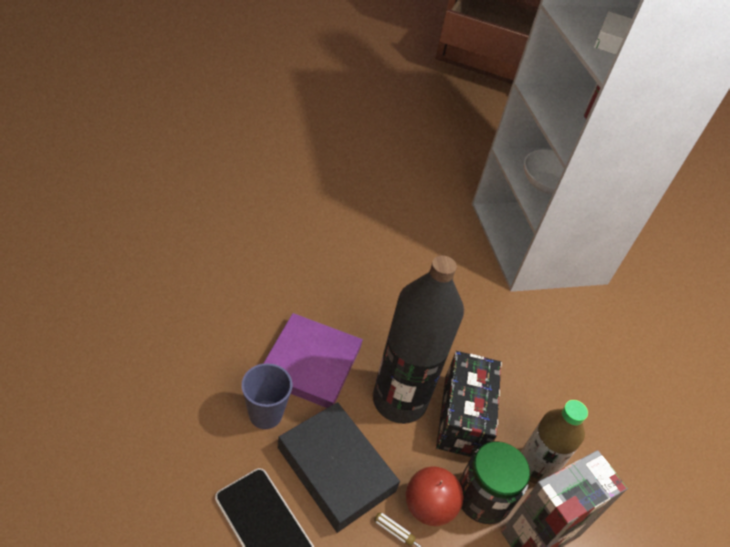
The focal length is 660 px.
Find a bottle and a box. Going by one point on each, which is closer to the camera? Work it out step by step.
Bottle: at (555, 440), depth ≈ 88.6 cm
Box: at (565, 504), depth ≈ 78.0 cm
Depths: 78.0 < 88.6
Closer to the camera: box
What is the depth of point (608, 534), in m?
0.931
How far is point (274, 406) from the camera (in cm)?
90.5
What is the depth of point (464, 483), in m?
0.899
